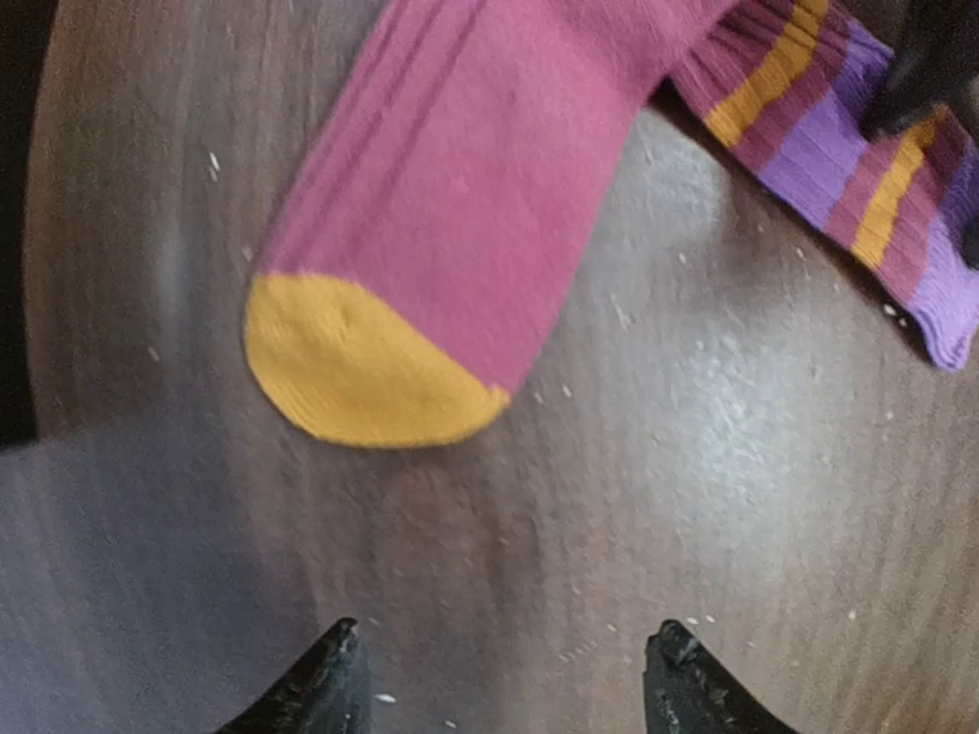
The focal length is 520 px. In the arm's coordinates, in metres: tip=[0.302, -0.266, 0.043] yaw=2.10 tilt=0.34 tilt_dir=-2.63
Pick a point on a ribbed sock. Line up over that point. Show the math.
Ribbed sock: pixel (419, 259)
Spot straight below the gripper: (506, 572)
Offset right in the picture ≈ -0.018 m
Offset up in the picture ≈ 0.078 m
Picture right, in the arm's axes = (cos(yaw), sin(yaw)) = (cos(2.10), sin(2.10)) = (-0.505, 0.863)
Picture up, in the arm's axes = (-sin(yaw), cos(yaw)) = (-0.863, -0.505)
Move = offset right · picture right + offset up · picture up = -0.018 · (-0.505, 0.863) + 0.078 · (-0.863, -0.505) = (-0.058, -0.055) m
Goal = tip + move = (0.302, -0.266) + (-0.058, -0.055) = (0.244, -0.321) m
Length of the move = √((-0.058)² + (-0.055)²) = 0.080 m
Lined up before the move (within 0.02 m)? 0.080 ≥ 0.02, so no
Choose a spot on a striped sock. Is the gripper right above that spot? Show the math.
Striped sock: pixel (783, 77)
Spot straight below the gripper: (506, 572)
Offset right in the picture ≈ 0.073 m
Offset up in the picture ≈ 0.135 m
Picture right, in the arm's axes = (cos(yaw), sin(yaw)) = (cos(2.10), sin(2.10)) = (-0.505, 0.863)
Picture up, in the arm's axes = (-sin(yaw), cos(yaw)) = (-0.863, -0.505)
Move = offset right · picture right + offset up · picture up = 0.073 · (-0.505, 0.863) + 0.135 · (-0.863, -0.505) = (-0.153, -0.005) m
Goal = tip + move = (0.302, -0.266) + (-0.153, -0.005) = (0.149, -0.271) m
Length of the move = √((-0.153)² + (-0.005)²) = 0.153 m
Lined up (within 0.02 m)? 0.153 ≥ 0.02, so no
